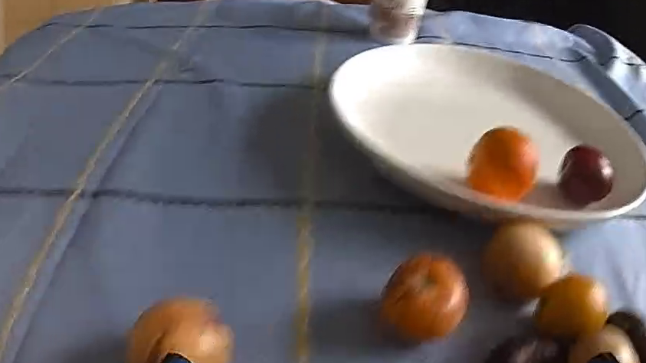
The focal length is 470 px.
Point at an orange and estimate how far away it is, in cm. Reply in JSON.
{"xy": [503, 164], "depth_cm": 28.2}
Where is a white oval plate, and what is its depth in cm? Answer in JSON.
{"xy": [414, 105], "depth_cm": 39.5}
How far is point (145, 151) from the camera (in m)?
0.303
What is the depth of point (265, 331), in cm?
21.5
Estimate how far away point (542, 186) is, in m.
0.336
